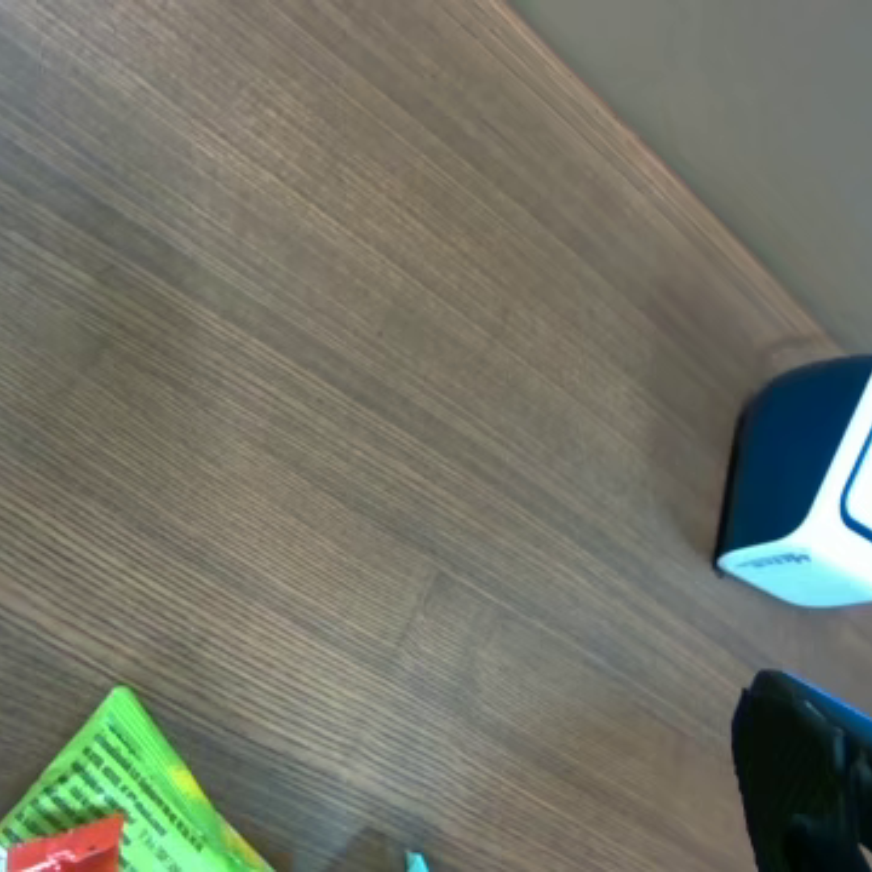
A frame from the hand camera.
- What horizontal-and-vertical displacement aligns the gripper with the green packet at <117, 771> (mm)? Reply in plain English.
- Approximately 68 mm left and 120 mm down.
- how much further forward from the fingertips to the green packet at <117, 771>
Report lengths in mm. Reply in plain English.
- 95 mm from the fingertips.
